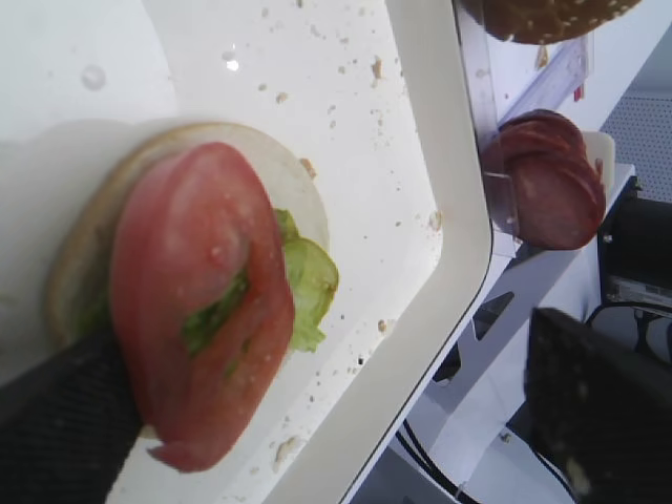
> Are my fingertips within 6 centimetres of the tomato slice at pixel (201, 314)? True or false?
True.
